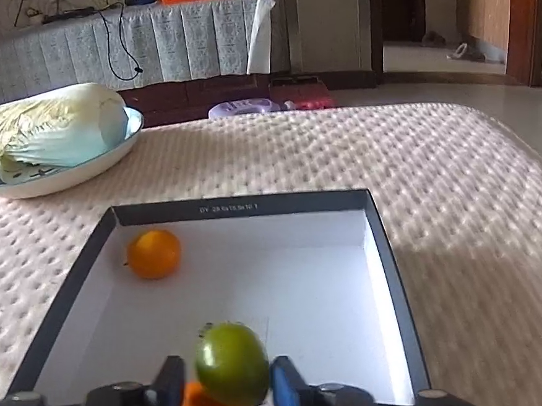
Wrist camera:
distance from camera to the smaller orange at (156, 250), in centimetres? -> 27.9 cm.
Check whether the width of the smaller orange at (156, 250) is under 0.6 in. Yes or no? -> no
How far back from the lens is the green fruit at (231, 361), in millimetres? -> Roughly 136 mm.
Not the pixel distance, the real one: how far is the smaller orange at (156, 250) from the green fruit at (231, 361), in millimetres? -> Just about 154 mm.
